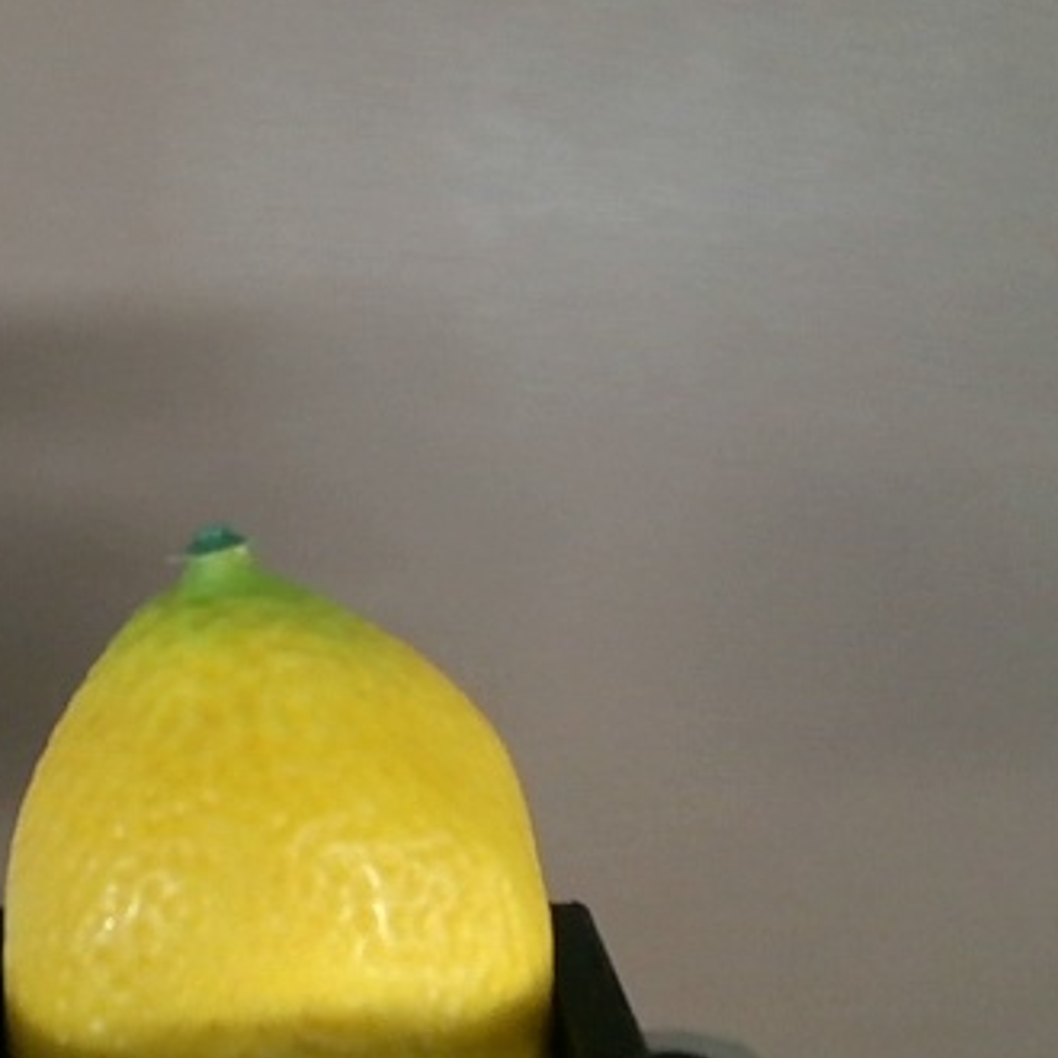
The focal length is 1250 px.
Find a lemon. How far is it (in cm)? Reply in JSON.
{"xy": [280, 944], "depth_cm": 11.2}
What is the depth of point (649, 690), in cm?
35.5
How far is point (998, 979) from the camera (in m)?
0.379
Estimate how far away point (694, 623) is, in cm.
35.2
